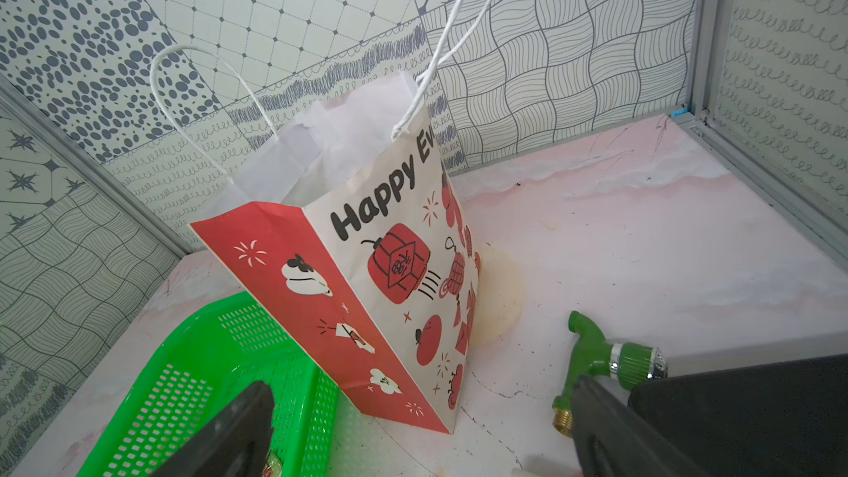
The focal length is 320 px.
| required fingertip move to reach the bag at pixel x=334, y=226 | left 4.7 centimetres, up 0.3 centimetres and forward 9.2 centimetres |
